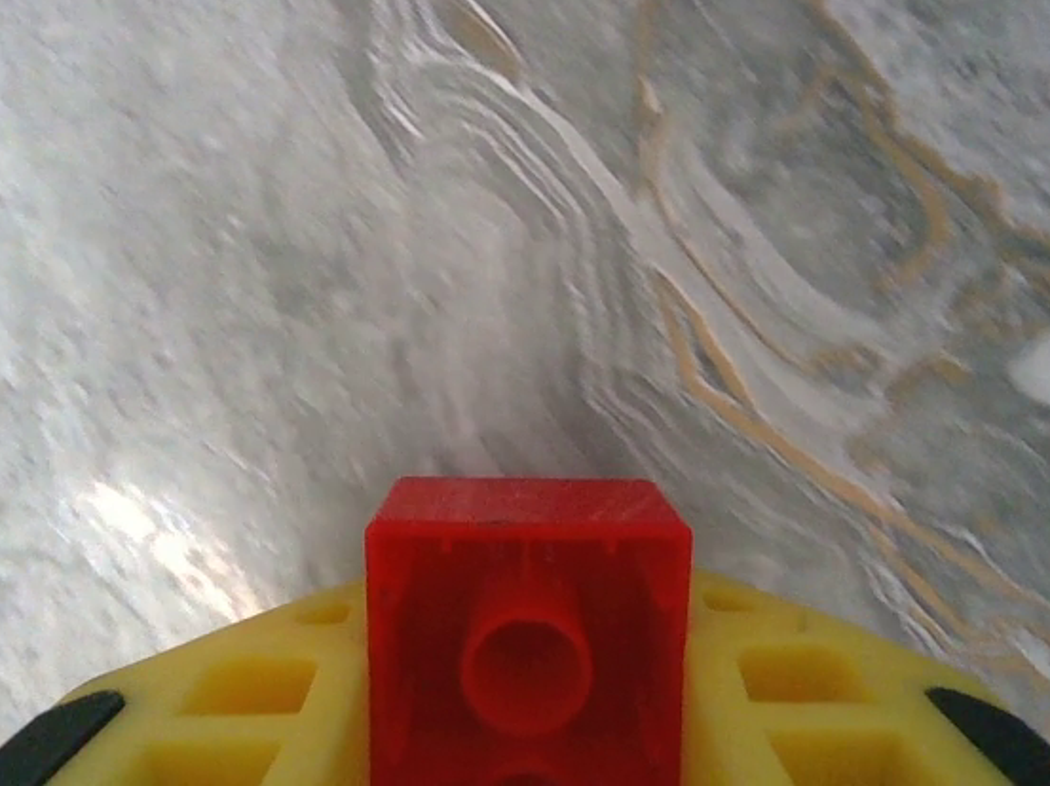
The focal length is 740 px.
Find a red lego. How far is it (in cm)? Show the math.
Pixel: (526, 597)
Edges: (369, 632), (684, 632)
Size in the image = 684 - 369 = 315 px
Real size ≈ 3.0 cm
Distance from the camera = focal length · real size / size in the image = 740 · 3.0 / 315 = 7.0 cm
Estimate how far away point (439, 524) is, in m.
0.07
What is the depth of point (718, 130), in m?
0.10
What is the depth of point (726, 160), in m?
0.10
